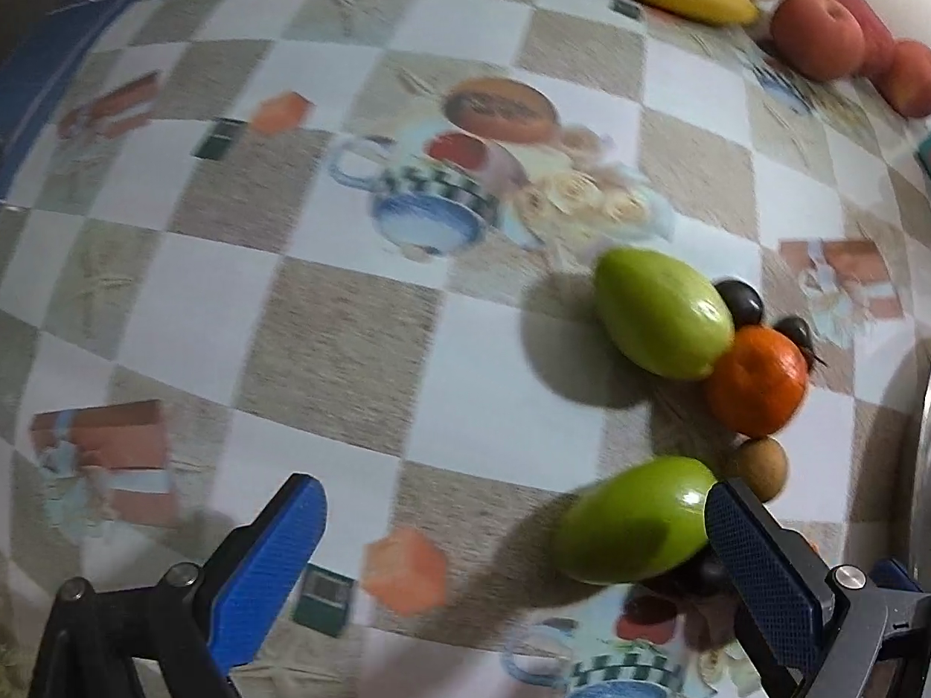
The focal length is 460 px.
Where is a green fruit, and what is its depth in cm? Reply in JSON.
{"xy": [662, 312], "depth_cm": 13.8}
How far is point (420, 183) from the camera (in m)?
0.173
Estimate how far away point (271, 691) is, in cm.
11.5
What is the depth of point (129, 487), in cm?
12.6
